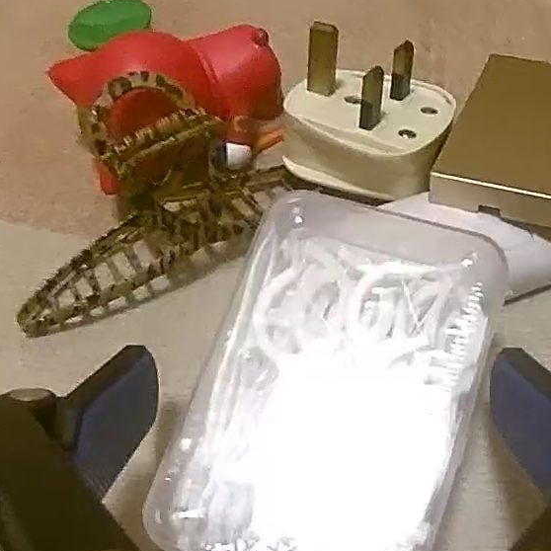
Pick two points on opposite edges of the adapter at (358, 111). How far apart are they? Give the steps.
Real size: about 5.0 cm
Edges: (285, 94), (446, 133)
Size in the image = sqrt((446 - 285)^2 + (133 - 94)^2) = 166 px
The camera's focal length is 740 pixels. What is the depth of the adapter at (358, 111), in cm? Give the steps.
Distance from the camera = focal length * real size / size in the image = 740 * 5.0 / 166 = 22.3 cm
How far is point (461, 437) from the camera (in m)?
0.148
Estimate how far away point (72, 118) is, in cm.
25.7
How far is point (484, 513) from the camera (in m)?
0.156
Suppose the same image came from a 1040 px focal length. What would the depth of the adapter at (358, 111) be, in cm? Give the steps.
Distance from the camera = focal length * real size / size in the image = 1040 * 5.0 / 166 = 31.3 cm
